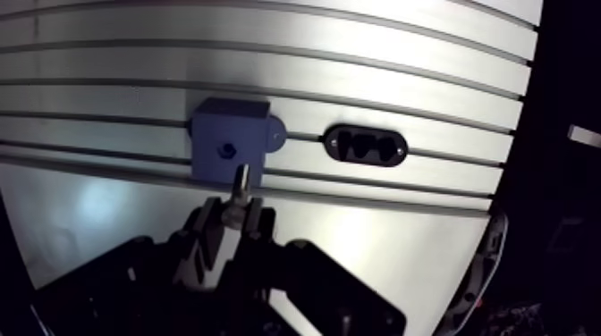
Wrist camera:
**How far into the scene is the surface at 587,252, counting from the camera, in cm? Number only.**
173

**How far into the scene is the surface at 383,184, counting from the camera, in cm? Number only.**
44

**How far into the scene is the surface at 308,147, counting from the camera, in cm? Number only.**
41

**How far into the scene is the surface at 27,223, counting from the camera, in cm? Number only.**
46

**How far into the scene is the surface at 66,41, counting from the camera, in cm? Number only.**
35

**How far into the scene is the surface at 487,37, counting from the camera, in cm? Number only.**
35

